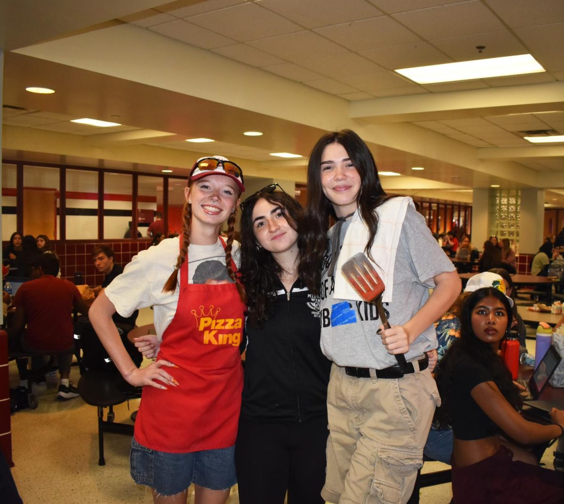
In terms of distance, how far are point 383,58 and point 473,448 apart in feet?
12.2

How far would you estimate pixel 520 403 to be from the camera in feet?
7.98

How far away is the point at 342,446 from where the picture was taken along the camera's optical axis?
1.72 meters

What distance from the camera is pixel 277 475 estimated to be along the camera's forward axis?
1.84 meters

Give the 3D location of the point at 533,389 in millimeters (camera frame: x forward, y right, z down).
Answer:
(2756, 1297, 711)

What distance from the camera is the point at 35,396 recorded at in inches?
198

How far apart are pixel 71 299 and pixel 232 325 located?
3660 millimetres

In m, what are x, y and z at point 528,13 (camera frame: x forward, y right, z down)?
(3.83, 1.76, -1.71)

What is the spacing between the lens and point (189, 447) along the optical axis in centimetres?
186

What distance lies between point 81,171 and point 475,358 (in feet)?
36.7

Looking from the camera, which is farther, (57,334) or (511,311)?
(57,334)

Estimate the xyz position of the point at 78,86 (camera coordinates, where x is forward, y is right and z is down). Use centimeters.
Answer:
(438, -166, -136)

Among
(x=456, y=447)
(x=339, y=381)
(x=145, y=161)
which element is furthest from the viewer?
(x=145, y=161)

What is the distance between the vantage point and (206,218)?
6.43 feet

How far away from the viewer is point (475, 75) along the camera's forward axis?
547cm

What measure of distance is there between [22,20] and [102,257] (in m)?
2.77

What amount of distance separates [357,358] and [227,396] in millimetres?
543

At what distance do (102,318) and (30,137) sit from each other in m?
8.33

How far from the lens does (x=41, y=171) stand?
1118 cm

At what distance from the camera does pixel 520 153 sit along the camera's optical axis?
35.4ft

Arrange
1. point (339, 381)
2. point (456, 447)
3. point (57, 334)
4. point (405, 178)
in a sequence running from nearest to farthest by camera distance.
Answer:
point (339, 381), point (456, 447), point (57, 334), point (405, 178)

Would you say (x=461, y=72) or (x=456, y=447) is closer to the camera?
(x=456, y=447)

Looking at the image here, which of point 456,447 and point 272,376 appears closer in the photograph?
point 272,376
